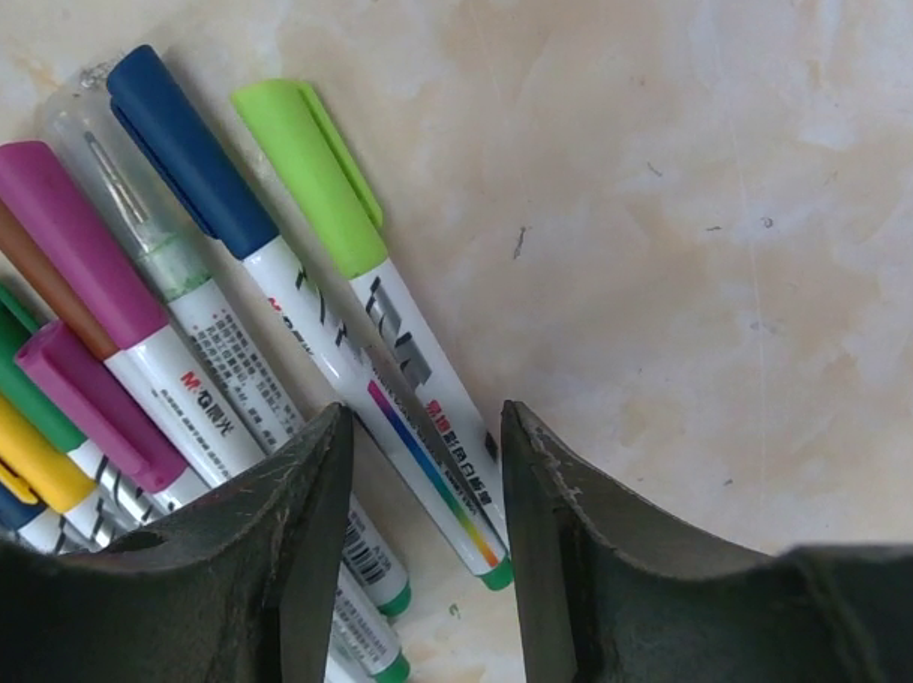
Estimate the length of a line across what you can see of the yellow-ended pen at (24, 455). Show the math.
Physical span: about 1.3 cm
Edges: (1, 480), (41, 438)
Span in the image = sqrt((41 - 1)^2 + (480 - 438)^2) = 58 px
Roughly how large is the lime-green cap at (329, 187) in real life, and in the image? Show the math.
Physical span: about 4.1 cm
Edges: (263, 81), (378, 264)
Span in the image = sqrt((378 - 263)^2 + (264 - 81)^2) = 216 px
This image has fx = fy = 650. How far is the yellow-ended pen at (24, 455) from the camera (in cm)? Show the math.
Distance from the camera = focal length * physical span / span in the image = 650 * 1.3 / 58 = 14.6 cm
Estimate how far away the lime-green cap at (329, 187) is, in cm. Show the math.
Distance from the camera = focal length * physical span / span in the image = 650 * 4.1 / 216 = 12.3 cm
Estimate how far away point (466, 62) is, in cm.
13.0
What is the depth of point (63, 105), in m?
0.13
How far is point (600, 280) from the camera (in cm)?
14.6
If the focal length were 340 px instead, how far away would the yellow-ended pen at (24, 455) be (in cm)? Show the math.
Distance from the camera = focal length * physical span / span in the image = 340 * 1.3 / 58 = 7.6 cm
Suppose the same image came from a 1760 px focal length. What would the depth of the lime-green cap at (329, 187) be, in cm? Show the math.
Distance from the camera = focal length * physical span / span in the image = 1760 * 4.1 / 216 = 33.4 cm
